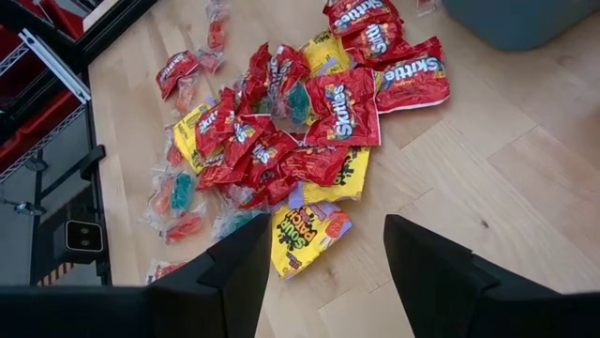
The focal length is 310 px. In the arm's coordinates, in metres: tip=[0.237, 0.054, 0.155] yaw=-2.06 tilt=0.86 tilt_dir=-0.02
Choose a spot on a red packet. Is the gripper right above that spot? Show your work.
Red packet: at (415, 84)
Going straight down, the gripper lands at: (410, 263)
Error right in the image ≈ 0.026 m
Error up in the image ≈ 0.159 m
Image right, in the arm's axes = (cos(yaw), sin(yaw)) = (cos(-2.06), sin(-2.06)) = (-0.470, -0.883)
Image up, in the arm's axes = (-sin(yaw), cos(yaw)) = (0.883, -0.470)
Move = error right × image right + error up × image up = 0.026 × (-0.470, -0.883) + 0.159 × (0.883, -0.470) = (0.128, -0.098) m
Goal = tip + move = (0.237, 0.054) + (0.128, -0.098) = (0.365, -0.044) m
Length of the move = √(0.128² + (-0.098)²) = 0.161 m
Lined up (within 0.02 m)? 0.161 ≥ 0.02, so no
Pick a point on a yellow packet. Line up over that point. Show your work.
Yellow packet: at (311, 225)
Going straight down, the gripper lands at: (410, 263)
Error right in the image ≈ -0.079 m
Error up in the image ≈ 0.035 m
Image right, in the arm's axes = (cos(yaw), sin(yaw)) = (cos(-2.06), sin(-2.06)) = (-0.470, -0.883)
Image up, in the arm's axes = (-sin(yaw), cos(yaw)) = (0.883, -0.470)
Move = error right × image right + error up × image up = -0.079 × (-0.470, -0.883) + 0.035 × (0.883, -0.470) = (0.068, 0.053) m
Goal = tip + move = (0.237, 0.054) + (0.068, 0.053) = (0.305, 0.107) m
Length of the move = √(0.068² + 0.053²) = 0.086 m
Already lined up (within 0.02 m)? 0.086 ≥ 0.02, so no
